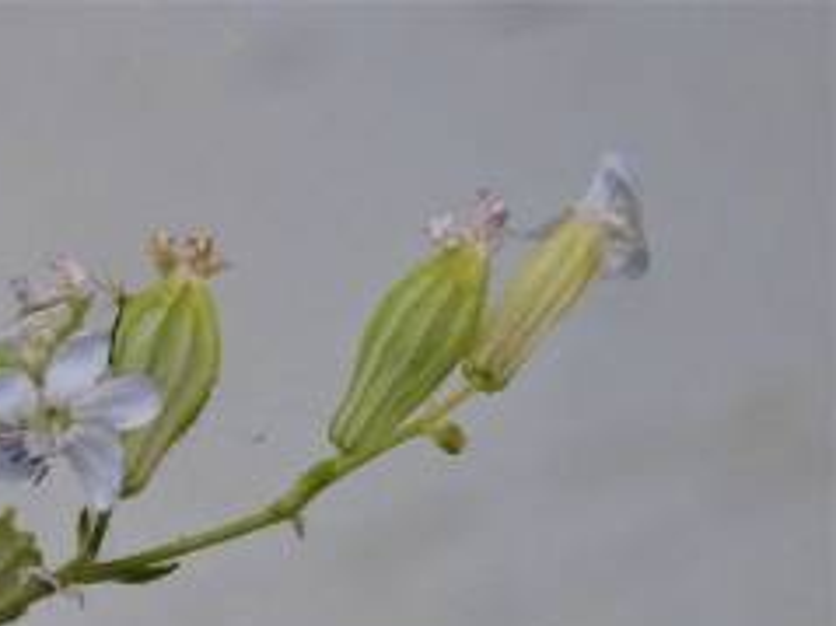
the seed capsule at (169, 347) size along longest axis (millimeters)	10
the seed capsule at (169, 347) camera range (millimeters)	138
the white petal at (620, 215)–the white flower at (64, 421) distance (millimeters)	27
